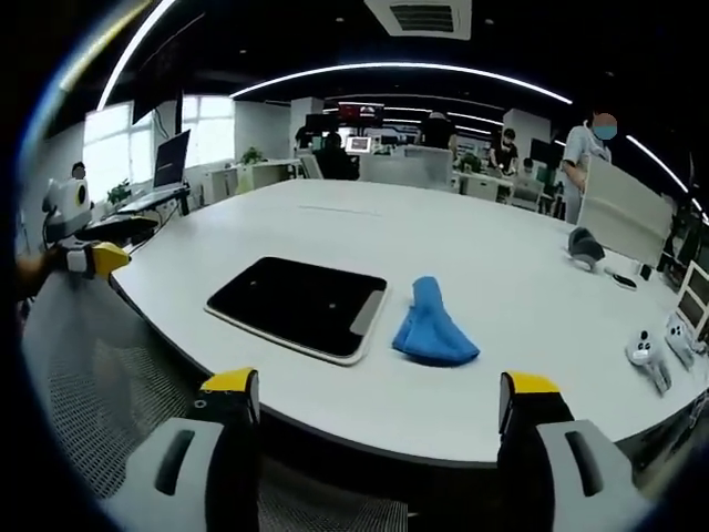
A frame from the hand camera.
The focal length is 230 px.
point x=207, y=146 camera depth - 12.8 ft
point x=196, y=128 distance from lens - 11.3 ft
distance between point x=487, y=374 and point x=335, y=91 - 22.5 ft
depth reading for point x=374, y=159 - 4.3 ft
